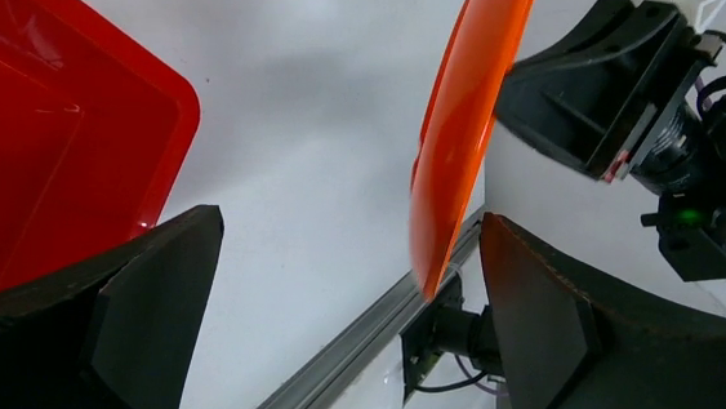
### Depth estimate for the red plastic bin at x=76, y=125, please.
11.0 inches

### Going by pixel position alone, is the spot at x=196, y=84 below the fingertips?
no

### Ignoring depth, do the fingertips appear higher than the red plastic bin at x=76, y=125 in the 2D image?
no

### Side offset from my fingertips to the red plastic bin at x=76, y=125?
6.2 inches left

